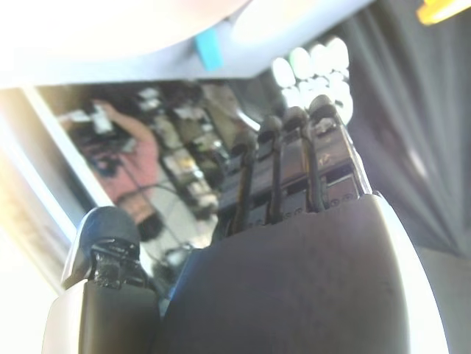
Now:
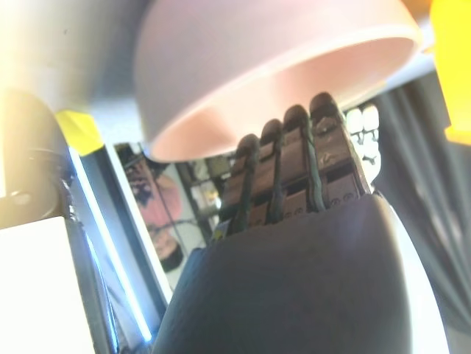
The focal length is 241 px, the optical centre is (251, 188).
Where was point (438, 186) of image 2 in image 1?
[413, 116]
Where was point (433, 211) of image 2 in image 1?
[409, 145]
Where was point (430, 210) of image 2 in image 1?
[406, 144]
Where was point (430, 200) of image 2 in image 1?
[405, 131]
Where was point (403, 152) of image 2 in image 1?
[375, 84]
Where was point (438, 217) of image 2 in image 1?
[415, 151]
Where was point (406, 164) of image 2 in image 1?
[379, 96]
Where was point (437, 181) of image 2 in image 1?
[411, 111]
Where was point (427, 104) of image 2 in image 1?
[397, 26]
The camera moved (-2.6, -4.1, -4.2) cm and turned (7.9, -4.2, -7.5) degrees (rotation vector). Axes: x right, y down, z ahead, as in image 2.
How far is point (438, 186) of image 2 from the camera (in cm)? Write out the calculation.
Match in image 1: (413, 116)
Lens distortion: small
Corrected for the turn = (413, 116) rotated by (-7.9, 4.2, 7.5) degrees = (442, 171)
Disparity in y = 171 − 186 = -15 px
Pixels from centre = 171 − 188 = -17 px
Depth = (focal length × move down − pixels from centre × move ahead) ÷ disparity = (241 × (-4.1) − (-17) × (-4.2)) ÷ (-15) = (-988.1 − 71.4) ÷ (-15) = -1059.5 ÷ (-15) = 70.6 cm
